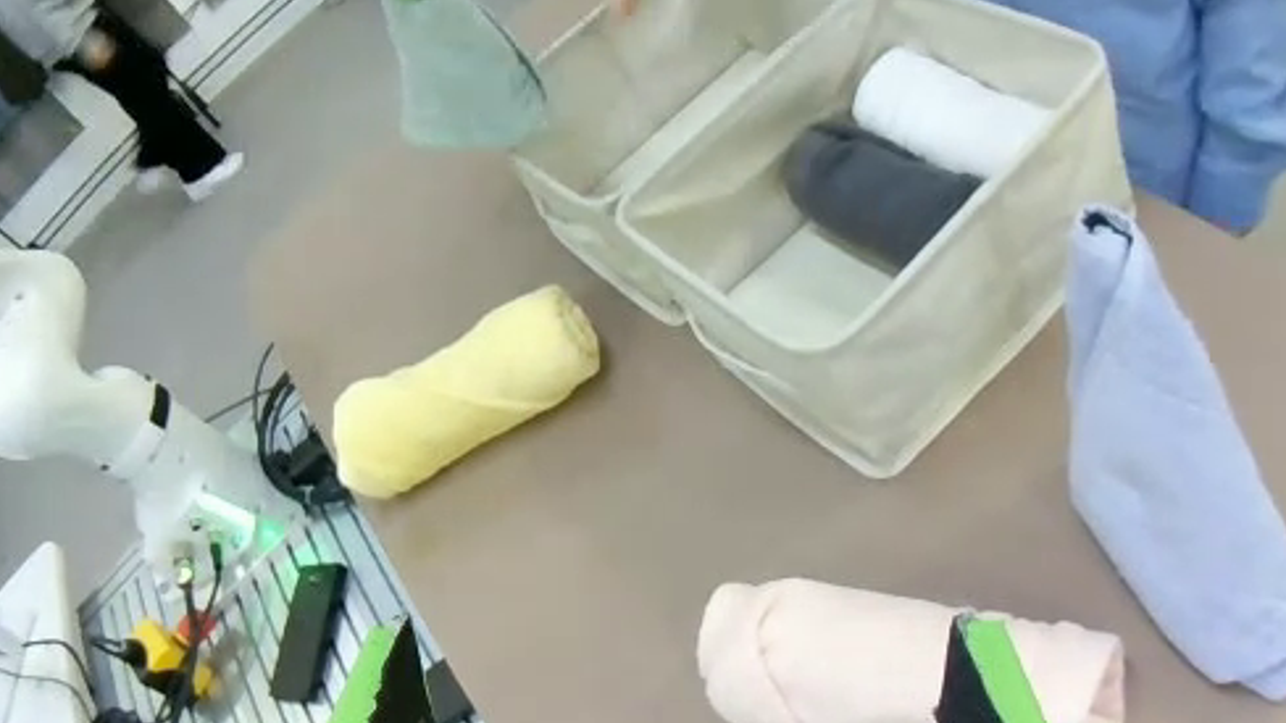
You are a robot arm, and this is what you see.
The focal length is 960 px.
Input: Sweeping your eyes across this photo in one direction, from which side, right or left, should you start so that the yellow roll near (458, 393) is seen before the pink roll near (900, 663)? Return JSON.
Output: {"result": "left"}
Input: Which side of the yellow roll near (458, 393), left or right in the camera view, faces away from the dark grey roll near (871, 187)? Return JSON.
Output: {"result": "left"}
Input: Moving the yellow roll near (458, 393) and the pink roll near (900, 663) only sideways so that one eclipses the other as seen from the camera, which does the eclipsing, the pink roll near (900, 663) or the yellow roll near (458, 393)? Return JSON.
Output: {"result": "the pink roll"}
Input: On which side should I place a label so it sits over the white roll near (950, 109), left or right? Return JSON.
Output: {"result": "right"}
Input: A graduated filter darkens the photo progressively toward its top edge. Which of the white roll near (950, 109) or the yellow roll near (458, 393) gets darkened more? Return JSON.
Output: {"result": "the white roll"}
